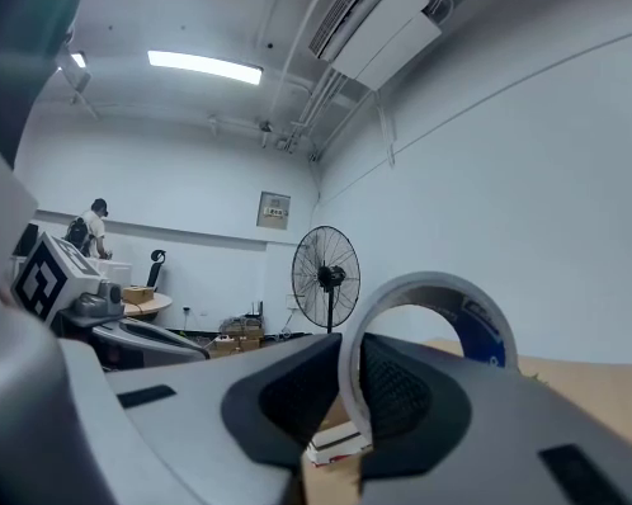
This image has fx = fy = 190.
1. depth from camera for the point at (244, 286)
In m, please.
2.70
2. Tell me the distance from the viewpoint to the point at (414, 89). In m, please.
1.19
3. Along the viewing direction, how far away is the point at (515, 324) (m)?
0.56
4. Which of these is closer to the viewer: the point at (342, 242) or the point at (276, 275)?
point at (342, 242)
